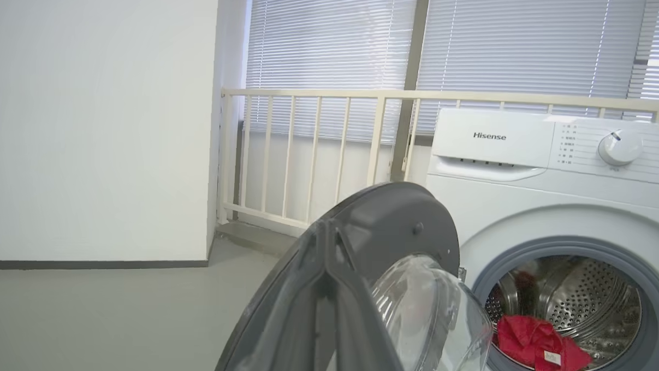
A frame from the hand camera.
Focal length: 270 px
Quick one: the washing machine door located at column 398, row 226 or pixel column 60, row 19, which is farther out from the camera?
pixel column 60, row 19

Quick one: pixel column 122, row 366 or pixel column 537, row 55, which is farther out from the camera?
pixel column 537, row 55

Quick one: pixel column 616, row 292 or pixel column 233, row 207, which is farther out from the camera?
pixel column 233, row 207

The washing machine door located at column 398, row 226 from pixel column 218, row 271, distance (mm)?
1335

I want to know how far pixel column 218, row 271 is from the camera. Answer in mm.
1363

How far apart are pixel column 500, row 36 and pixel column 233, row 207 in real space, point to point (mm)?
1659

